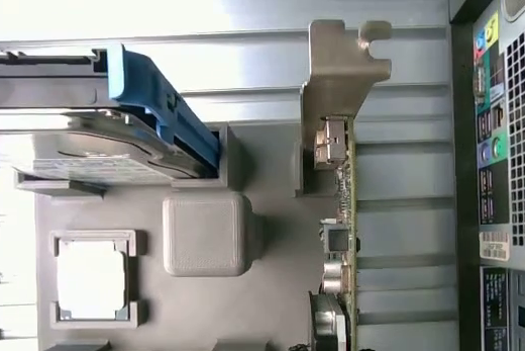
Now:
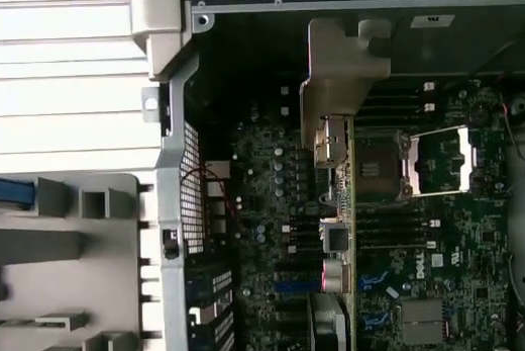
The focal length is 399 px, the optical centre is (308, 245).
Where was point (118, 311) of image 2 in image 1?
hidden
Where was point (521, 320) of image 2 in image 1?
out of view
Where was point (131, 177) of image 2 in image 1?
hidden
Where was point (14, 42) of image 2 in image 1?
out of view
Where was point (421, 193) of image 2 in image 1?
out of view
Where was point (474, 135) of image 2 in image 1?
out of view
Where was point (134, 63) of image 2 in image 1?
out of view
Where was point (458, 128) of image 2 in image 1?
out of view
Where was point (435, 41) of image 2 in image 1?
out of view
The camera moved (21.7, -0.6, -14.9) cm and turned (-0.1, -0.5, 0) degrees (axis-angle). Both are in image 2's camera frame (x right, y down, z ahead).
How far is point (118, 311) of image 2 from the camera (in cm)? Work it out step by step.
In image 1: hidden, so can't triangulate
Estimated depth ~ 42.6 cm
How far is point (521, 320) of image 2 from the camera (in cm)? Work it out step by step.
In image 1: out of view, so can't triangulate
Estimated depth ~ 41.1 cm
